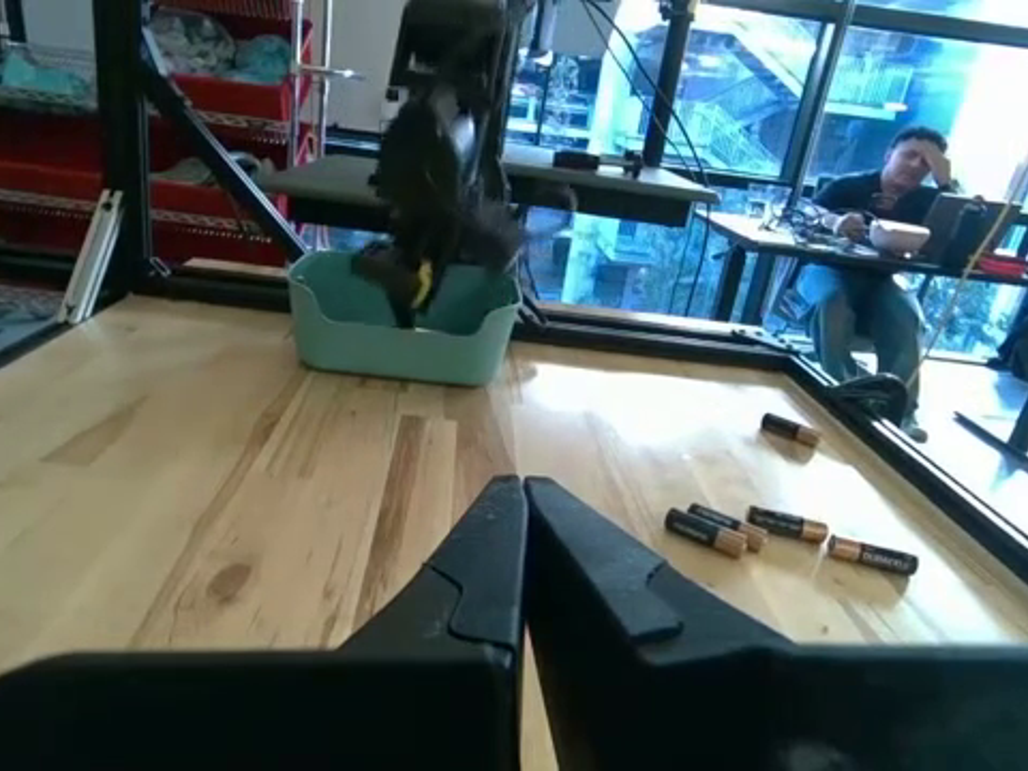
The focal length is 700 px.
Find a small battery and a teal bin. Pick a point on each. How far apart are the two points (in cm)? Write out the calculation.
Small battery: at (881, 557), depth ≈ 42.3 cm
Teal bin: at (352, 341), depth ≈ 58.7 cm
Gap in the image plane ≈ 37.8 cm
Depth gap = 58.7 − 42.3 = 16.4 cm
Straight-line distance = √(gap in the image plane² + depth gap²) = √(37.8² + 16.4²) = 41.2 cm
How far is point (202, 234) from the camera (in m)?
2.15
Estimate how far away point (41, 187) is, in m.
2.12
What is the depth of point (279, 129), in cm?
218.3
